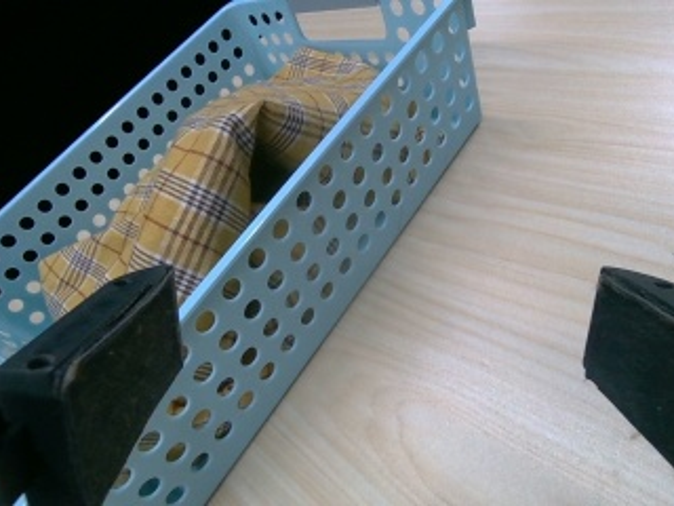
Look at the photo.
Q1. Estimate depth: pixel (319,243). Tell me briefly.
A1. In this image, the depth of pixel (319,243) is roughly 19.8 centimeters.

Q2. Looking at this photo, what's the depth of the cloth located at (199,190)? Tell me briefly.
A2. The depth of the cloth located at (199,190) is 17.1 centimeters.

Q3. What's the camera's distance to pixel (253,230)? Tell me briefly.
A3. Measured from the camera, pixel (253,230) is 16.3 centimeters away.

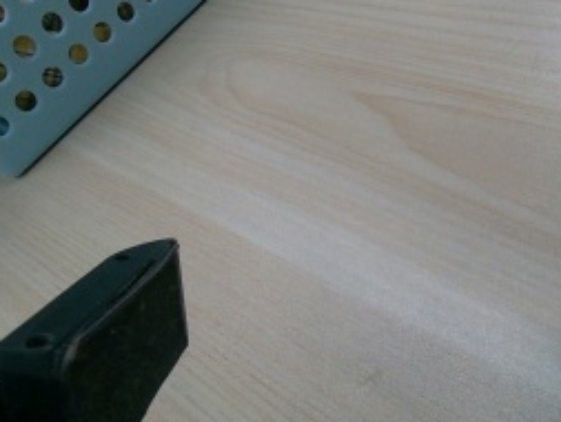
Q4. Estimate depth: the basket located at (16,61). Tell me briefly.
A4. In this image, the depth of the basket located at (16,61) is roughly 20.9 centimeters.

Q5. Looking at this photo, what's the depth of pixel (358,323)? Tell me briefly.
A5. The depth of pixel (358,323) is 13.2 centimeters.

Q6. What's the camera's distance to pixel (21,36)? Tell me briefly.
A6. Measured from the camera, pixel (21,36) is 20.7 centimeters away.

